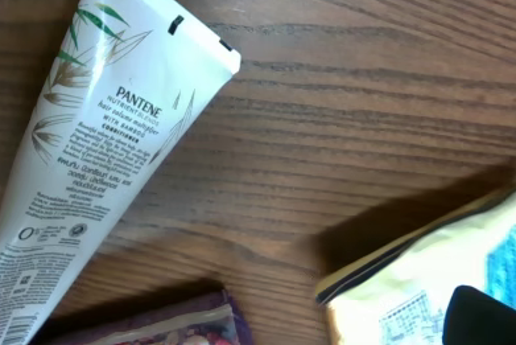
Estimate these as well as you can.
[request] In image coordinates, is the packet seen at x=481, y=249 located right or left of the white tube seen at x=144, y=66?
a) right
b) left
[reply] a
[request] Assuming the packet seen at x=481, y=249 stays put, should the white tube seen at x=144, y=66 be carried down or up in the picture to reach it?
a) up
b) down
[reply] b
[request] Moving 210 mm along the pointing direction, do the gripper's fingertips overshoot the packet seen at x=481, y=249?
a) No
b) Yes
[reply] b
